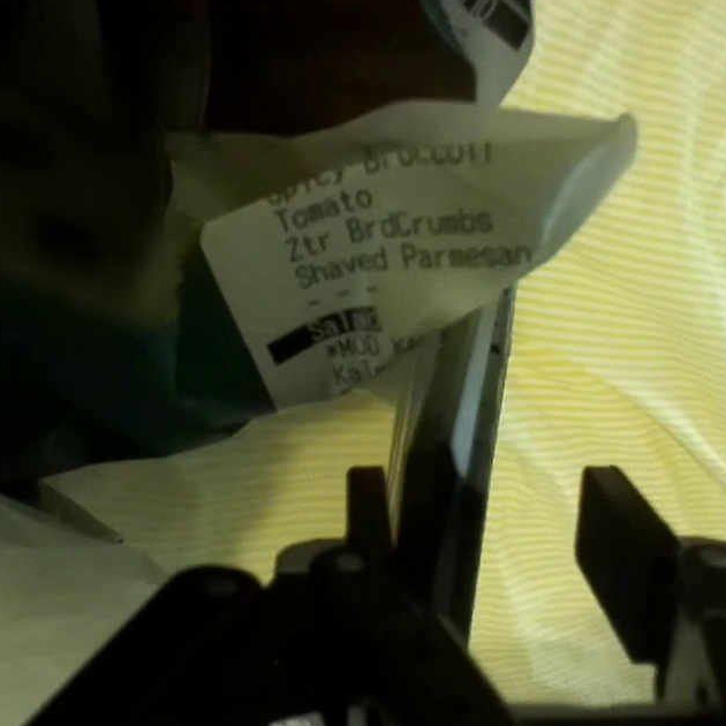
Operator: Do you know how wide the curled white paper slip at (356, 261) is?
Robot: 39 mm
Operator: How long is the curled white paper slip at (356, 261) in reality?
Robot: 64 mm
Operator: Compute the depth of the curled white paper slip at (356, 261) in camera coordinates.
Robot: 154 mm
